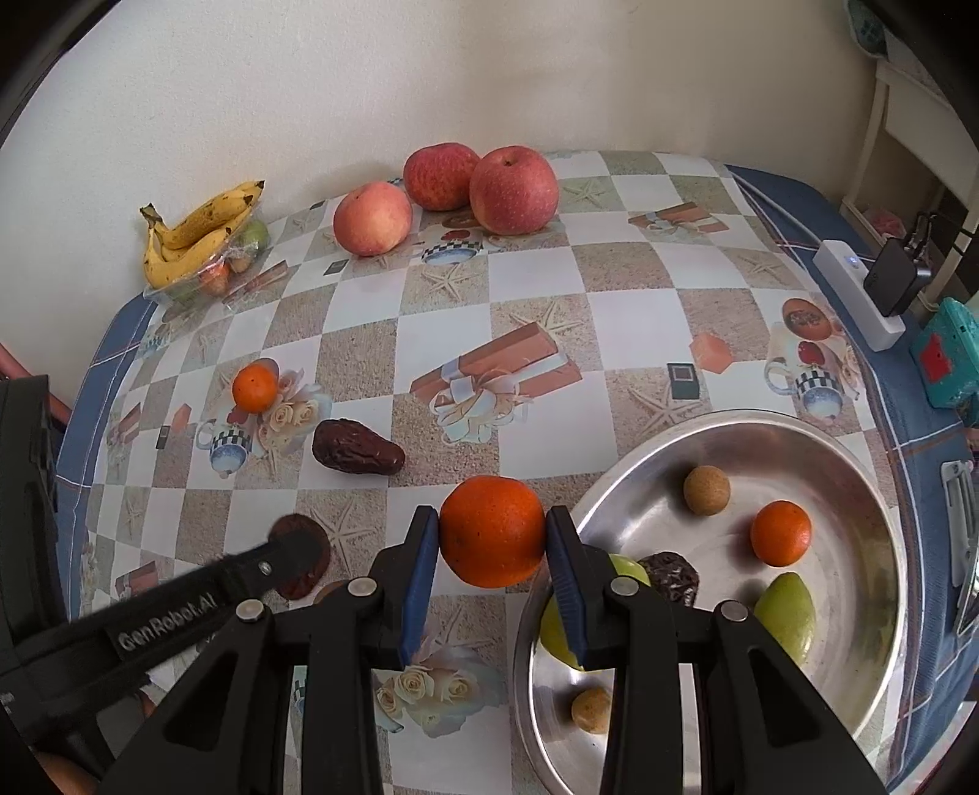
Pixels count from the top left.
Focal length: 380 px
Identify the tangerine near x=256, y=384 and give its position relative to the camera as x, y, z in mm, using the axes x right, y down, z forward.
-167, -26, 234
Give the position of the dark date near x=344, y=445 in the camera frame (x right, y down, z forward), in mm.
-80, 14, 198
